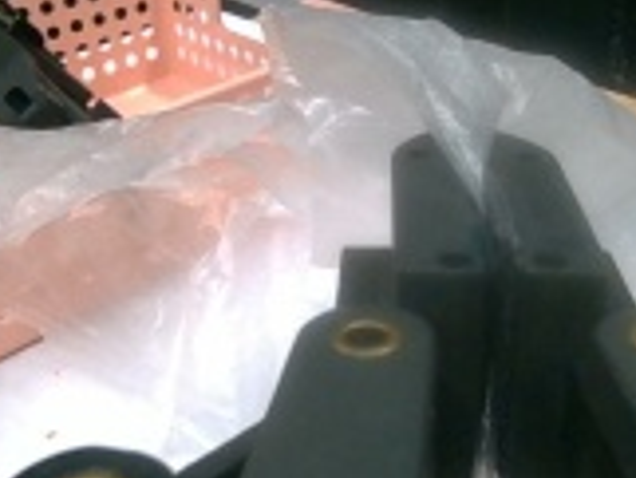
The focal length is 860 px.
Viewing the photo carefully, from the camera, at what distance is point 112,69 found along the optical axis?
55.3 cm

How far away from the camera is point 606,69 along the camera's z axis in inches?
69.65

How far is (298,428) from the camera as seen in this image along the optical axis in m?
0.062

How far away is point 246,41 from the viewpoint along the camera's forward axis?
0.502 meters

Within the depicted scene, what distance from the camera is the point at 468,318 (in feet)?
0.265

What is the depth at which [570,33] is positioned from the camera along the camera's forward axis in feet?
5.389

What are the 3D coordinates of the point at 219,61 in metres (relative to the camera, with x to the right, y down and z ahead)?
(-0.060, -0.110, 0.529)

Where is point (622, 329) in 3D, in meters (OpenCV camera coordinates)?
(0.026, 0.008, 0.072)

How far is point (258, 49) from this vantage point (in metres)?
0.496

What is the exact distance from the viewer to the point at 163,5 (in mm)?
550

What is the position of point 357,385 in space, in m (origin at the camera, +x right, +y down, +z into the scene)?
(0.003, 0.011, 0.067)

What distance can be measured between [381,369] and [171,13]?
20.28 inches

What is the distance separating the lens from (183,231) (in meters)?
0.165
